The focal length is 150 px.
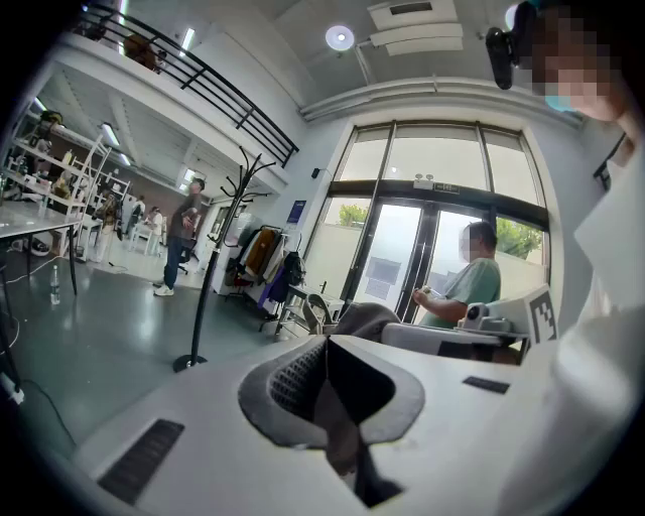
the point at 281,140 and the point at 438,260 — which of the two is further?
the point at 281,140

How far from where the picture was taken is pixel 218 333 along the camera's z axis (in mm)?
1513

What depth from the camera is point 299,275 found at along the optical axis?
1964 mm

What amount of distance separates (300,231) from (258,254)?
0.725m

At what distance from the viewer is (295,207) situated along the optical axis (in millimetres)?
2600

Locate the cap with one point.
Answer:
(365, 317)

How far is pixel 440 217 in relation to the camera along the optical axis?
165.0 centimetres

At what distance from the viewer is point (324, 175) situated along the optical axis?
2.465 metres

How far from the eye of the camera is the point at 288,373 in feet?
0.297

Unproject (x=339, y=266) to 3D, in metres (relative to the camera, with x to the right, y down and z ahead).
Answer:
(0.199, 0.097, 2.261)

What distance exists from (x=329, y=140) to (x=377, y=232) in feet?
7.388

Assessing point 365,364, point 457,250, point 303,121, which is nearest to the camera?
point 365,364

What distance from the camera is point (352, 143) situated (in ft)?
9.195

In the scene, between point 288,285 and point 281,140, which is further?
point 281,140

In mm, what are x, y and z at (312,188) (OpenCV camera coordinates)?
(-225, -1243, 2503)

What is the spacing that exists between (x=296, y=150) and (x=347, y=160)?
1.292 meters

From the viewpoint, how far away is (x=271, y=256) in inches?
83.15

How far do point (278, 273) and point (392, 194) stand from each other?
6.532 ft
